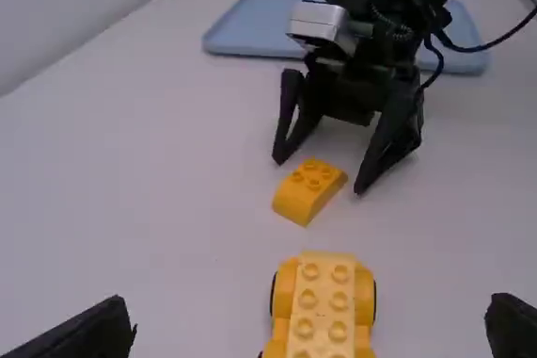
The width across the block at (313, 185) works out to 3.5 centimetres.
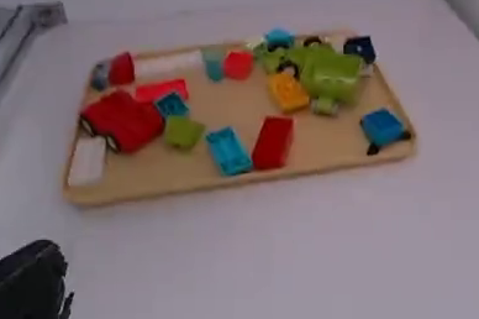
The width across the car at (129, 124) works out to 6.2 centimetres.
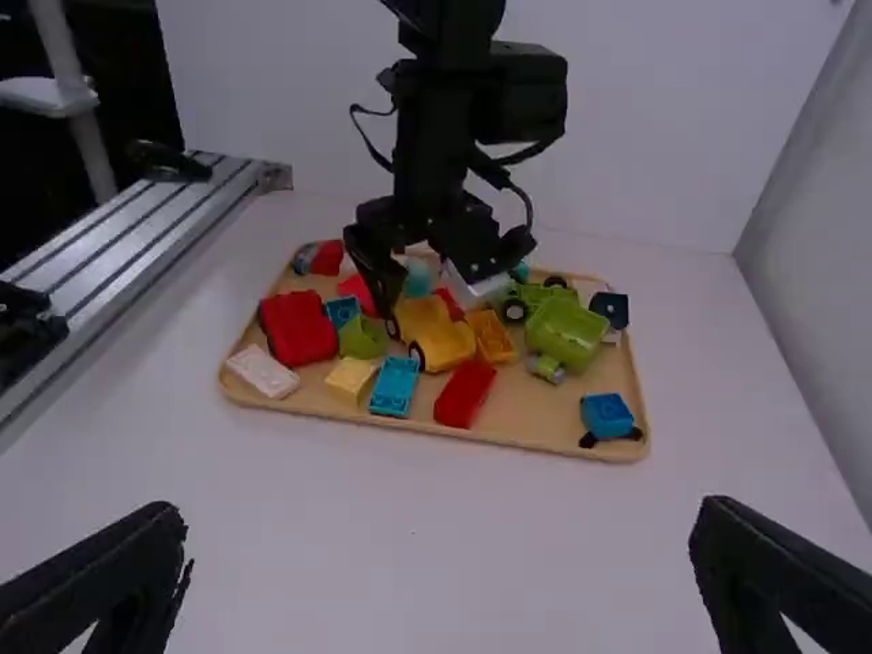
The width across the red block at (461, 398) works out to 3.5 centimetres.
